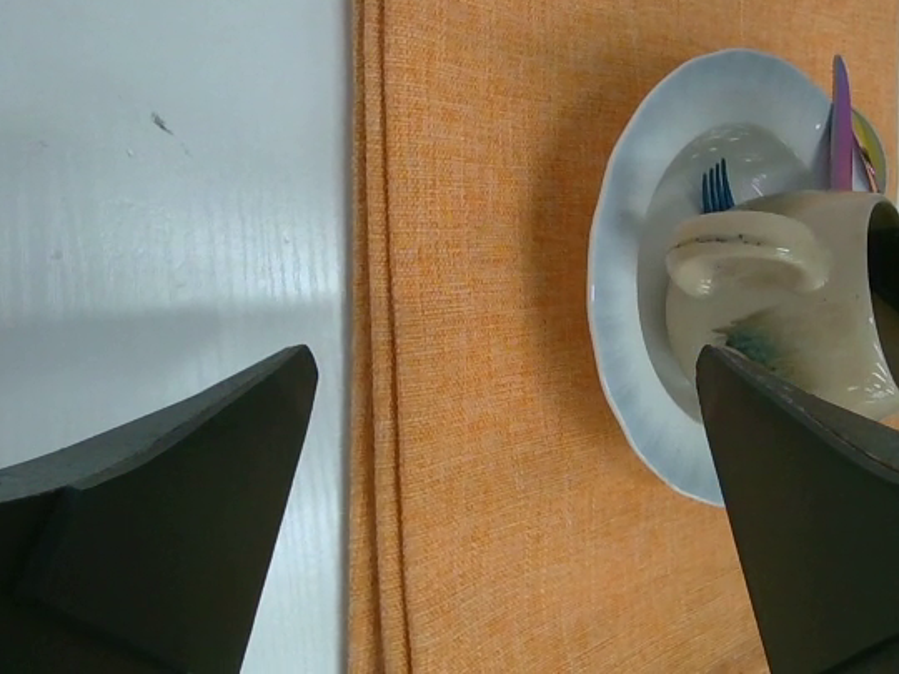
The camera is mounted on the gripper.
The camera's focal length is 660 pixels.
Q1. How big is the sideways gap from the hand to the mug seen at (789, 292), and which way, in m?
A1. That's 0.106 m to the right.

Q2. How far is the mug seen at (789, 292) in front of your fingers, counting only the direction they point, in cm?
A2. Roughly 7.0 cm.

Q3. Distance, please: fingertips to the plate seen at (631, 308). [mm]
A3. About 125 mm from the plate seen at (631, 308).

